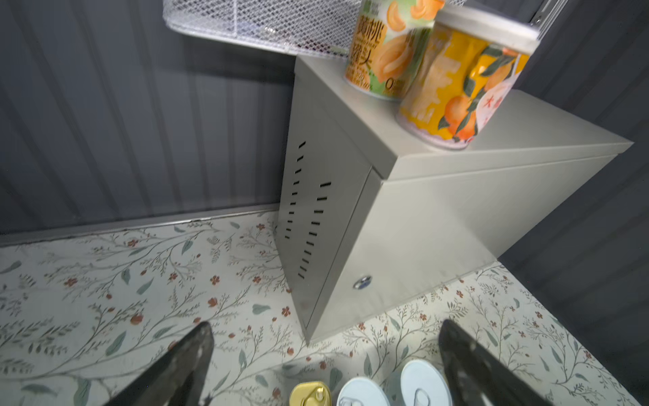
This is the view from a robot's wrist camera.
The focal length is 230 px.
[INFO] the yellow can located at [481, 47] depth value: 13.6cm
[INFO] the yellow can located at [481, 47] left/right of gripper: right
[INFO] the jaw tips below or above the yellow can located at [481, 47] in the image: below
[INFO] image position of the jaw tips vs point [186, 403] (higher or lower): higher
